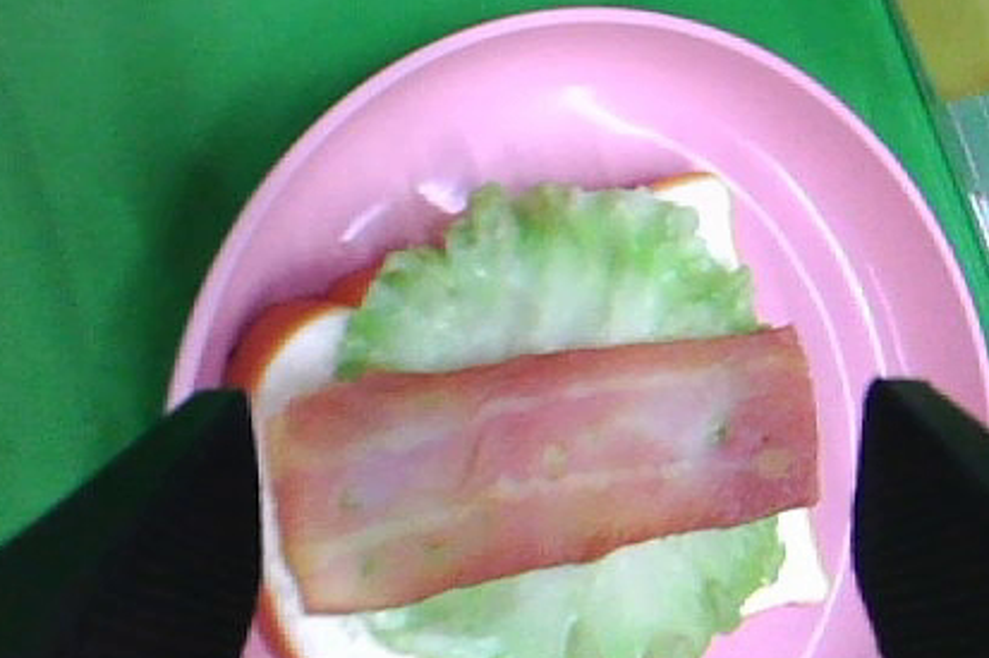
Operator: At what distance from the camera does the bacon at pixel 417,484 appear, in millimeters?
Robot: 235 millimeters
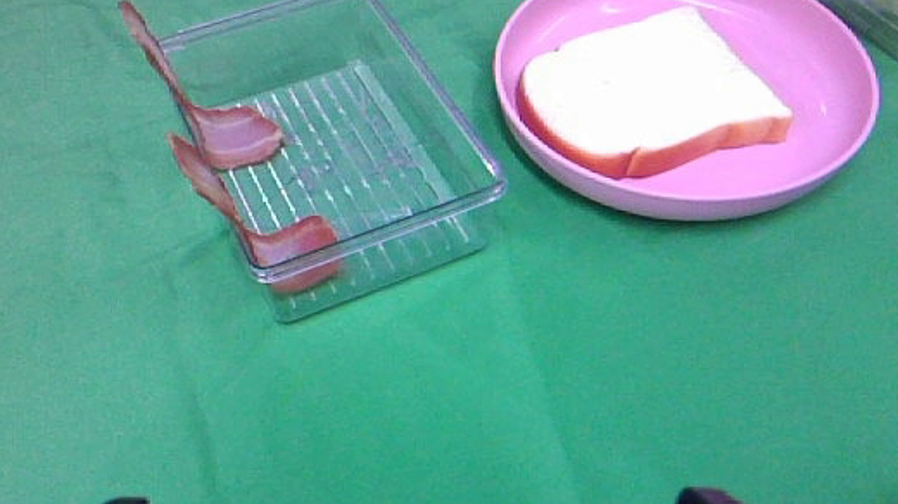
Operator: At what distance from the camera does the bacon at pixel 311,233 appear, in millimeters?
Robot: 453 millimeters
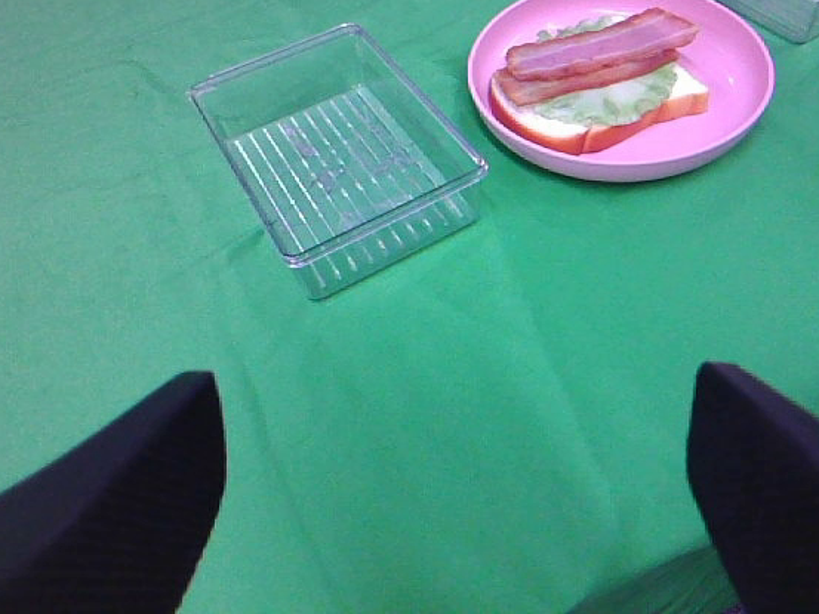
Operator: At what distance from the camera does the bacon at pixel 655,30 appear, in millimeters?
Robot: 529 millimeters
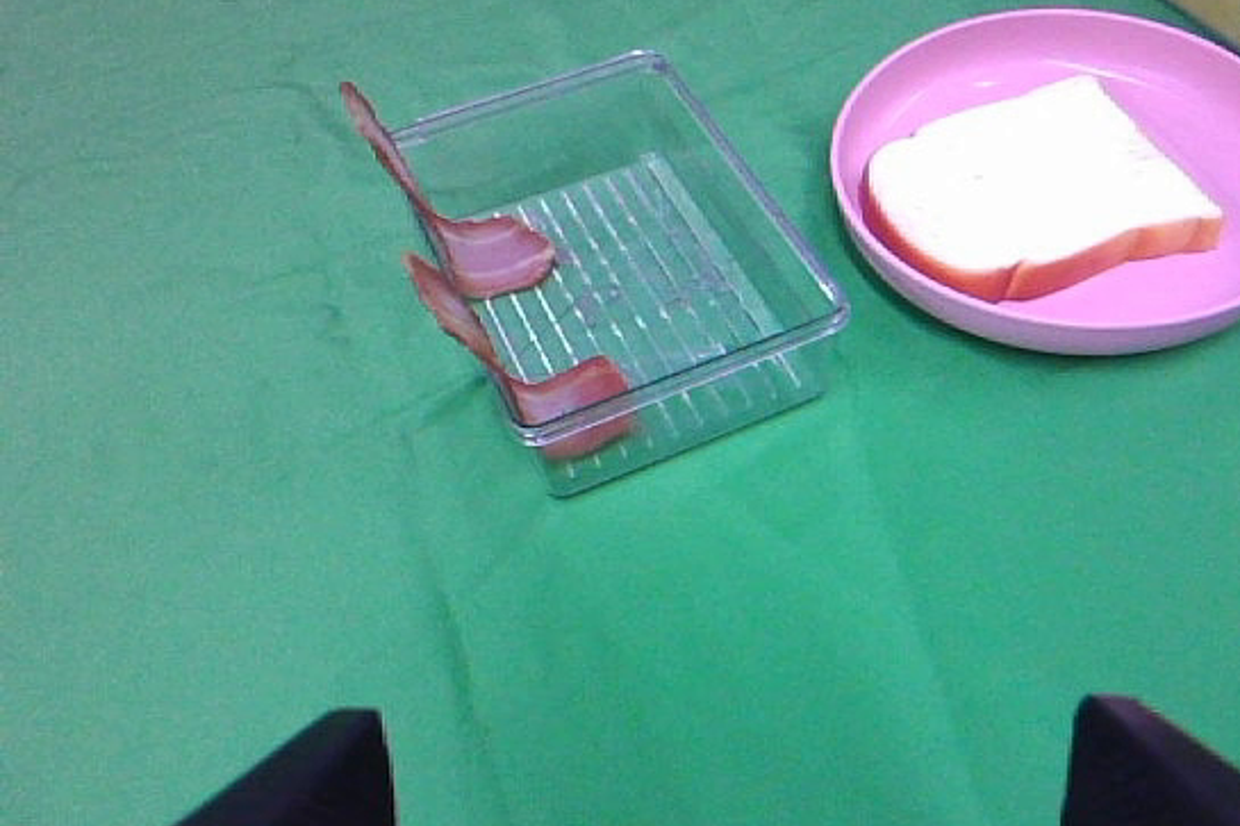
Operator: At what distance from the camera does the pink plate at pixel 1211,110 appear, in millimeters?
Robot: 525 millimeters
